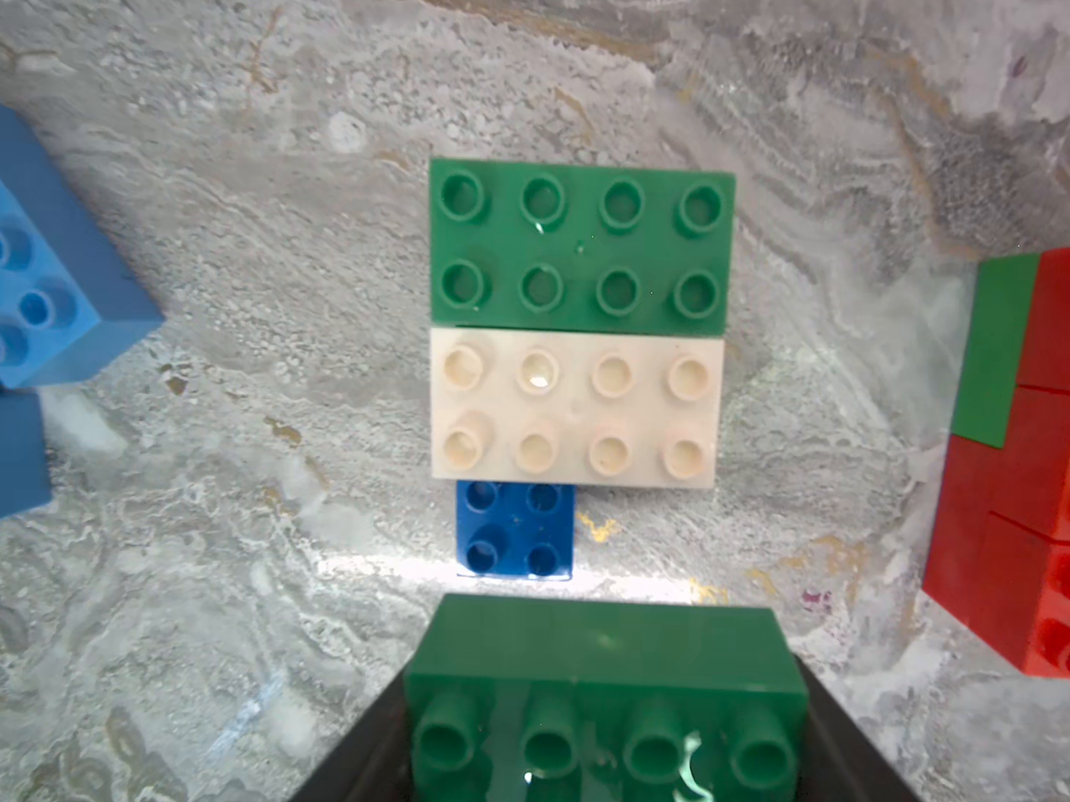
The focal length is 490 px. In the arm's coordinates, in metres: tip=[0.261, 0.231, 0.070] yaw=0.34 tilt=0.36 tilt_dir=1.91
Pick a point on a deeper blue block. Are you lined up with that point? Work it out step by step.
Deeper blue block: at (516, 520)
Where the gripper would land: (599, 683)
Offset right in the image ≈ -0.022 m
Offset up in the image ≈ 0.017 m
Image right, in the arm's axes = (cos(yaw), sin(yaw)) = (cos(0.34), sin(0.34)) = (0.943, 0.333)
Image up, in the arm's axes = (-sin(yaw), cos(yaw)) = (-0.333, 0.943)
Move = offset right * image right + offset up * image up = -0.022 * (0.943, 0.333) + 0.017 * (-0.333, 0.943) = (-0.026, 0.009) m
Goal = tip + move = (0.261, 0.231) + (-0.026, 0.009) = (0.235, 0.240) m
Length of the move = sqrt((-0.026)^2 + 0.009^2) = 0.028 m
Lined up (within 0.02 m)? 0.028 >= 0.02, so no
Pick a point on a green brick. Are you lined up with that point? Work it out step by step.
Green brick: at (569, 248)
Where the gripper would land: (599, 683)
Offset right in the image ≈ -0.007 m
Offset up in the image ≈ 0.080 m
Image right, in the arm's axes = (cos(yaw), sin(yaw)) = (cos(0.34), sin(0.34)) = (0.943, 0.333)
Image up, in the arm's axes = (-sin(yaw), cos(yaw)) = (-0.333, 0.943)
Move = offset right * image right + offset up * image up = -0.007 * (0.943, 0.333) + 0.080 * (-0.333, 0.943) = (-0.033, 0.073) m
Goal = tip + move = (0.261, 0.231) + (-0.033, 0.073) = (0.228, 0.304) m
Length of the move = sqrt((-0.033)^2 + 0.073^2) = 0.080 m
Lined up (within 0.02 m)? 0.080 >= 0.02, so no
